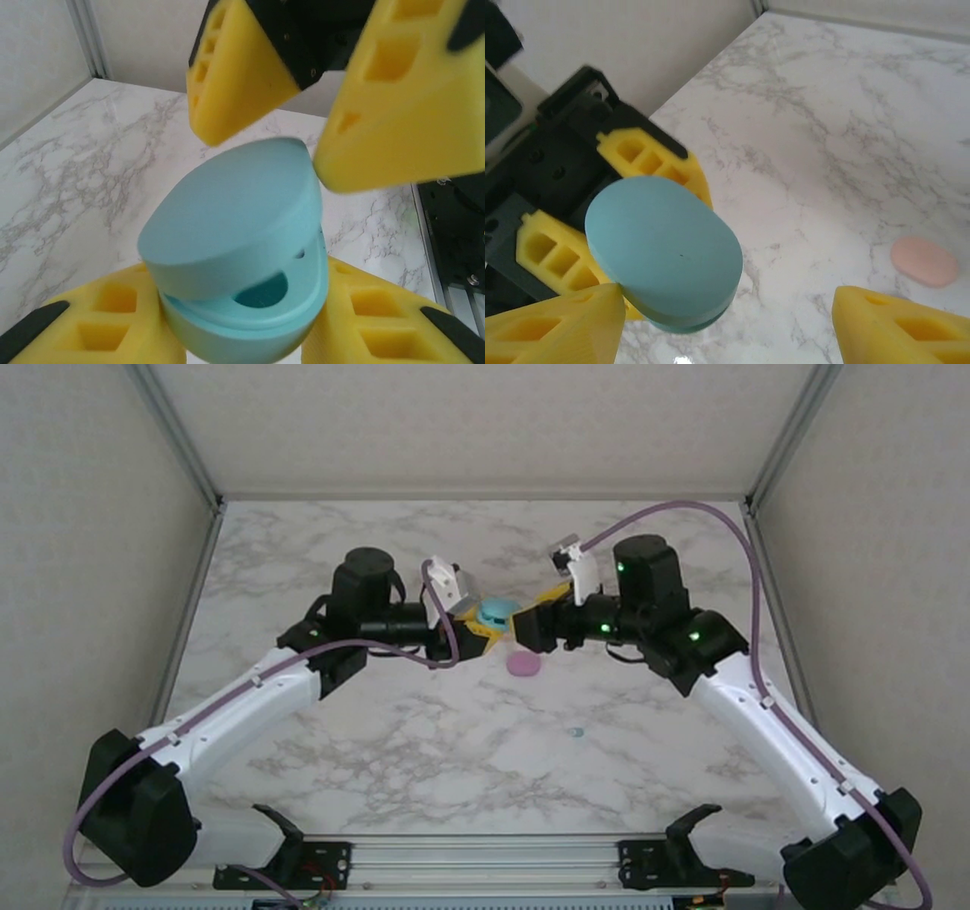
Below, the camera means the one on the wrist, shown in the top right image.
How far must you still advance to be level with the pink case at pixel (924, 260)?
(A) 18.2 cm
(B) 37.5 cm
A
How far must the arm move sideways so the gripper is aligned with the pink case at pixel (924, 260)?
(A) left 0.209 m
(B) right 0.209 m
B
